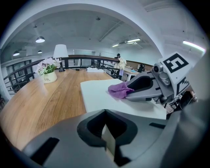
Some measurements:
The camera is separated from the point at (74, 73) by 0.54 m.
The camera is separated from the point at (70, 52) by 3.82 m.
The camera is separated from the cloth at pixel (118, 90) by 0.15 m.
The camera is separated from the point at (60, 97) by 0.19 m.
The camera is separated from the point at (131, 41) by 2.67 m.
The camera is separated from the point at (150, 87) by 0.10 m.
